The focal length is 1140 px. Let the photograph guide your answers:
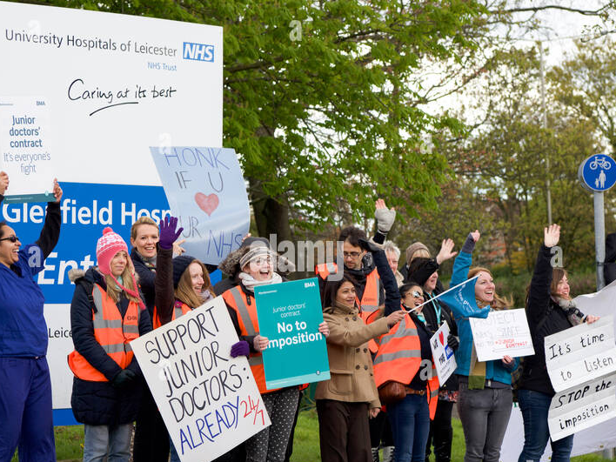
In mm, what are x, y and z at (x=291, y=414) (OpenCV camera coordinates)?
(-127, 1373, 8464)

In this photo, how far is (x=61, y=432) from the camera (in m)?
12.7

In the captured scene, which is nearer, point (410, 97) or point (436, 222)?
point (410, 97)

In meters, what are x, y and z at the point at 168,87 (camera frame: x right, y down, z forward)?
(-1.29, -1.32, 10.60)

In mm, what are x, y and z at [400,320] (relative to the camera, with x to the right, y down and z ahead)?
(711, 688, 8724)

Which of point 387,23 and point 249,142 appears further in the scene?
point 387,23

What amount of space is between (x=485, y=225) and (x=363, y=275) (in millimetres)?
30731

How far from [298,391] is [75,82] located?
3497 mm

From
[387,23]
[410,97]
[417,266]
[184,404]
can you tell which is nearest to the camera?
[184,404]

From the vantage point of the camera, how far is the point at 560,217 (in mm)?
44047

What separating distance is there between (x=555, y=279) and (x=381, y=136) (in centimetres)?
1179

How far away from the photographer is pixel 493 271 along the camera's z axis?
51819 millimetres

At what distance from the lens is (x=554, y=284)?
9.59 meters

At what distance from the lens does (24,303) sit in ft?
25.3

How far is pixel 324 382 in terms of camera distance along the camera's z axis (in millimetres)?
8729

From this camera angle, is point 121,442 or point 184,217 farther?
point 184,217

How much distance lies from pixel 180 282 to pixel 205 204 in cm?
182

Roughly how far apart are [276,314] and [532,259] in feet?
122

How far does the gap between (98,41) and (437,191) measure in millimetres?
12468

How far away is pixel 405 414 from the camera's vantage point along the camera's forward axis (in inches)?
349

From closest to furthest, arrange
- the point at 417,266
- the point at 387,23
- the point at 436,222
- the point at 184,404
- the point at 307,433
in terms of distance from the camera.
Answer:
the point at 184,404
the point at 417,266
the point at 307,433
the point at 387,23
the point at 436,222

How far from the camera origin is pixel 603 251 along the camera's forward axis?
11954 millimetres

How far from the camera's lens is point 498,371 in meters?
9.14
